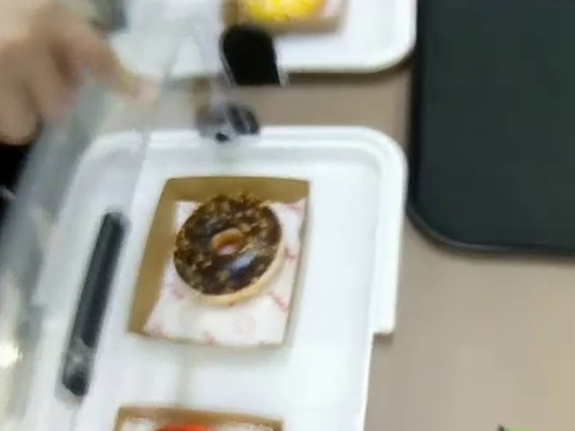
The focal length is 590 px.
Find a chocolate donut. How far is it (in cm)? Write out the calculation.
Pixel: (229, 242)
Opposite edges: (189, 287), (268, 208)
Size in the image = √((268 - 189)² + (287 - 208)²) = 112 px
True size ≈ 9.0 cm
Distance = focal length · true size / size in the image = 590 · 9.0 / 112 = 47.4 cm
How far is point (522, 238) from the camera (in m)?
0.457
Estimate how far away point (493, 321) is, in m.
0.435
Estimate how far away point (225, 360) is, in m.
0.455
